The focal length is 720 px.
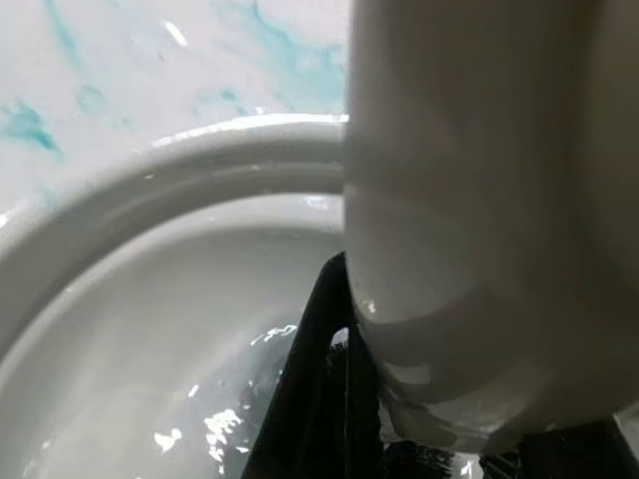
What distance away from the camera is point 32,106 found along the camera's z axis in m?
0.24

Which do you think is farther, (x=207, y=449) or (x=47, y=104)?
(x=207, y=449)

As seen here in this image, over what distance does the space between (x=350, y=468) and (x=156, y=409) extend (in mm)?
281

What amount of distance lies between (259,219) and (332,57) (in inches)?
3.26

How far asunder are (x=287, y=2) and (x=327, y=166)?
5.8 cm

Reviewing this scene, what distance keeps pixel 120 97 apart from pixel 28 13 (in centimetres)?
4.1

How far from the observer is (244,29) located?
24.9cm

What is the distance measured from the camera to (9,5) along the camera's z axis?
24.9 cm

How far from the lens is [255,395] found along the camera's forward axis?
390mm

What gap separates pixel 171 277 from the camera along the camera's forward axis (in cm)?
31.3

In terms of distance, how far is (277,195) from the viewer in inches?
11.75

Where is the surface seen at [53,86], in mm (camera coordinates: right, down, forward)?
(-86, -49, 243)

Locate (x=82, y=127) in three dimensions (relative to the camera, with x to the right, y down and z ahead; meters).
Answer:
(-0.076, -0.035, 0.240)

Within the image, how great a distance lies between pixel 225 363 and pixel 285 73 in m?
0.17

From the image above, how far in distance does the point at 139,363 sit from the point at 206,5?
162 mm

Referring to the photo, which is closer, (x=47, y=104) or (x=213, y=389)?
(x=47, y=104)

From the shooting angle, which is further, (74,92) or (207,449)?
(207,449)

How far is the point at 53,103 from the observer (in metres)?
0.24

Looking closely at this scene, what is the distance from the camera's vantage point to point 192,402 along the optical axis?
0.36m

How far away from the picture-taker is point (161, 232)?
293mm

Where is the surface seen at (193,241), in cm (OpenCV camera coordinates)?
(-5.2, 0.1, 30.6)
